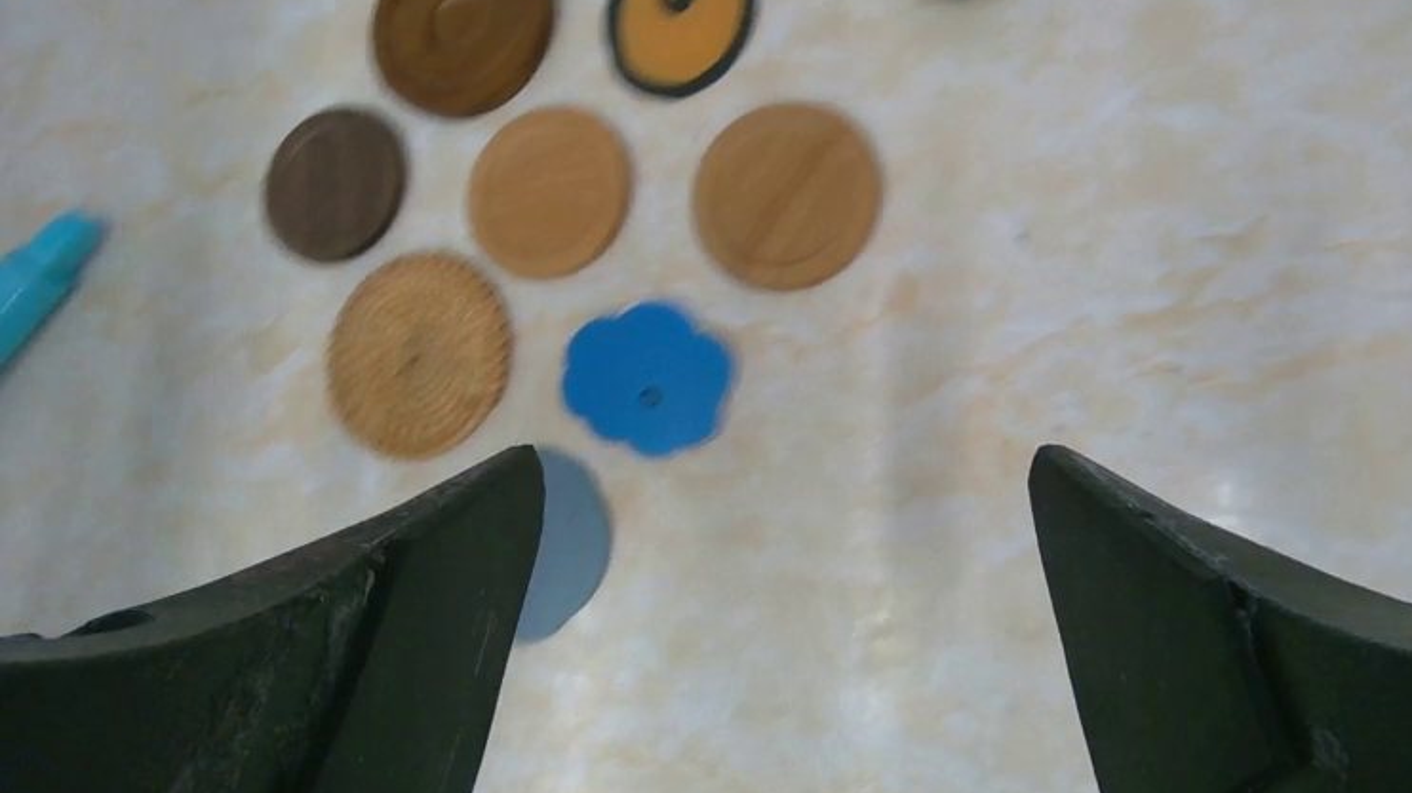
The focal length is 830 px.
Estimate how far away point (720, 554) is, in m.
0.37
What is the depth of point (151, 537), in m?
0.45
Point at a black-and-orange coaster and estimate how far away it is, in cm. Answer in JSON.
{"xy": [680, 12], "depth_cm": 41.5}
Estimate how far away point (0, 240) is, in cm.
51.0
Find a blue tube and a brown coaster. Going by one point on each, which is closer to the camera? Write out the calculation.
Blue tube: pixel (42, 267), depth ≈ 46.5 cm
Brown coaster: pixel (417, 358), depth ≈ 41.7 cm
Depths: 41.7 < 46.5
Answer: brown coaster
